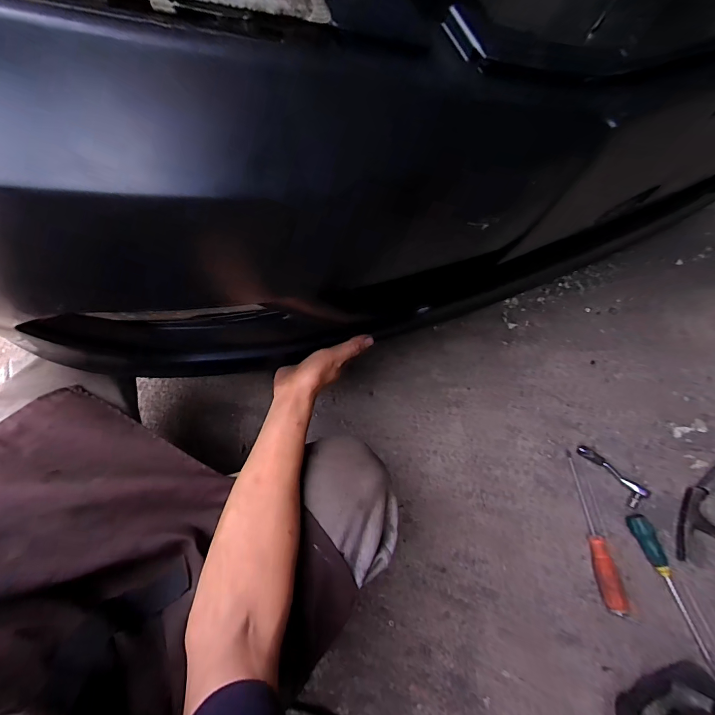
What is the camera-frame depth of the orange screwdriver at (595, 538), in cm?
65.6
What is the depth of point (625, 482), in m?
0.689
